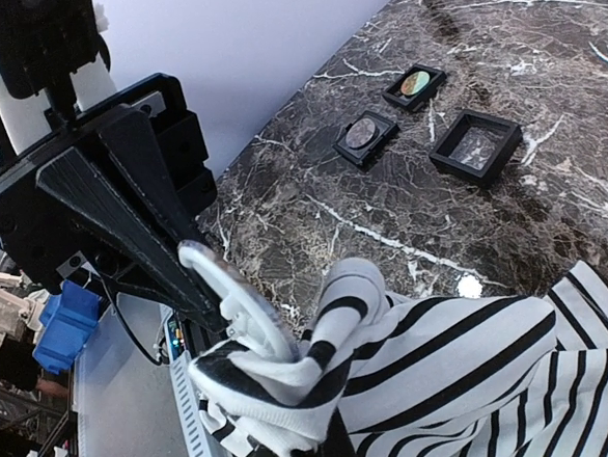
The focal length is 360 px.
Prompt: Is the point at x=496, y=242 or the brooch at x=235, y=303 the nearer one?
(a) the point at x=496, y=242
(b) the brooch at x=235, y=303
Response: (b) the brooch at x=235, y=303

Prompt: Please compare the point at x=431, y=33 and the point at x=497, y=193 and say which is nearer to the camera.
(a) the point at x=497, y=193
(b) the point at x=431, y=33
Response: (a) the point at x=497, y=193

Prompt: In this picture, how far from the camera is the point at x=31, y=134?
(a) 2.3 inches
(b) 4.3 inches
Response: (b) 4.3 inches

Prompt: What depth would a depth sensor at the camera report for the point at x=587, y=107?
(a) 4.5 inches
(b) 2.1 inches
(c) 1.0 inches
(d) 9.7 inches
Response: (d) 9.7 inches

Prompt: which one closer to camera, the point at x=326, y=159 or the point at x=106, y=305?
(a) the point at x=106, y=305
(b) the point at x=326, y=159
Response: (b) the point at x=326, y=159

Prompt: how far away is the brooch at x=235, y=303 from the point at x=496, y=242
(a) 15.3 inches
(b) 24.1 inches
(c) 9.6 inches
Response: (c) 9.6 inches

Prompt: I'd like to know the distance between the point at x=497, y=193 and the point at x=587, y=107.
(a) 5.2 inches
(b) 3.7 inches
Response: (a) 5.2 inches

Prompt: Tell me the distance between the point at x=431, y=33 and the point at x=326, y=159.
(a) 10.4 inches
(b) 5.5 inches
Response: (a) 10.4 inches

